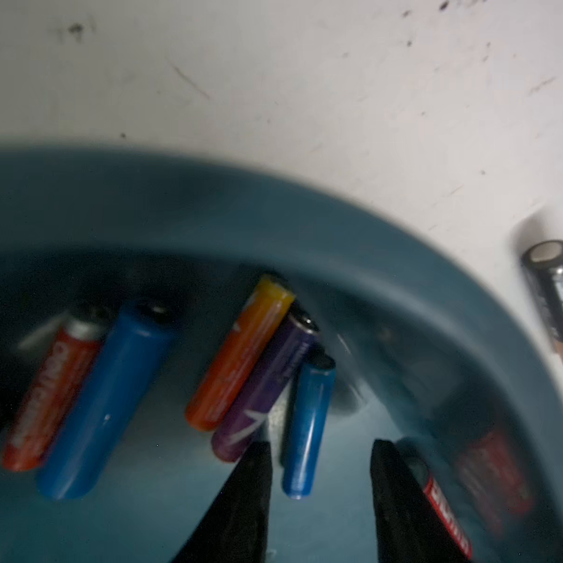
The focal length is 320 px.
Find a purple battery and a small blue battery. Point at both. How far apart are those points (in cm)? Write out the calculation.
Purple battery: pixel (263, 395), depth ≈ 8.8 cm
Small blue battery: pixel (309, 429), depth ≈ 9.4 cm
Gap in the image plane ≈ 1.7 cm
Depth gap = 9.4 − 8.8 = 0.6 cm
Straight-line distance = √(gap in the image plane² + depth gap²) = √(1.7² + 0.6²) = 1.8 cm
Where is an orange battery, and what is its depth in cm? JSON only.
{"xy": [239, 361], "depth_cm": 8.4}
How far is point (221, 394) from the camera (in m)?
0.09
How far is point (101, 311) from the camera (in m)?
0.08
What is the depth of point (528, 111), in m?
0.09
